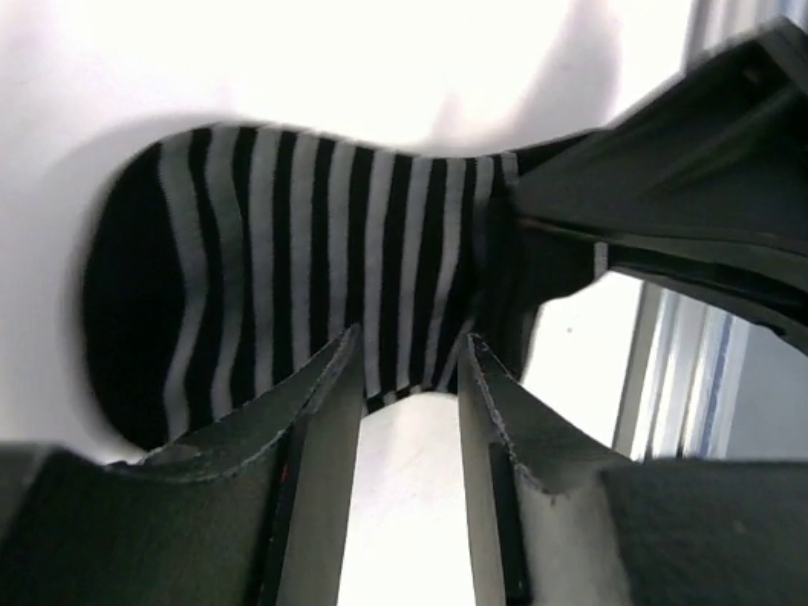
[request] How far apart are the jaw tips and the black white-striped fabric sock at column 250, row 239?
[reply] 5.3 centimetres.
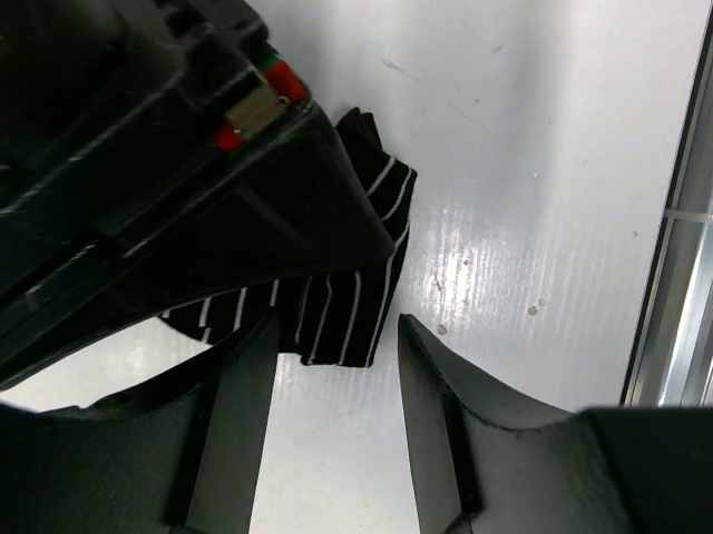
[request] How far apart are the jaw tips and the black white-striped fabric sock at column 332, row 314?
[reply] 2.3 centimetres.
